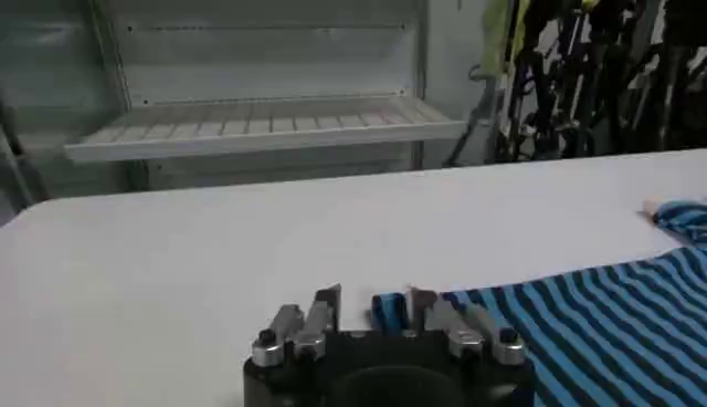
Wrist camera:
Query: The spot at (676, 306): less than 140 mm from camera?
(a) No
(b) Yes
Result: a
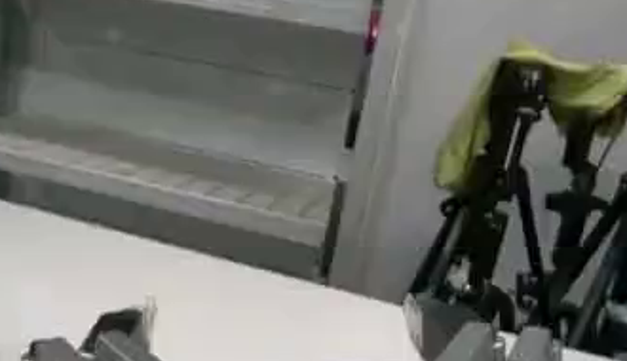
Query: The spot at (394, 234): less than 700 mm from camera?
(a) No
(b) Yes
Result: a
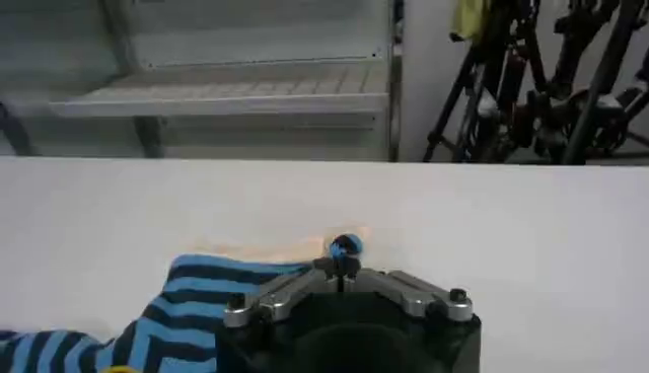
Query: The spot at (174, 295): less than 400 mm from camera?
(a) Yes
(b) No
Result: a
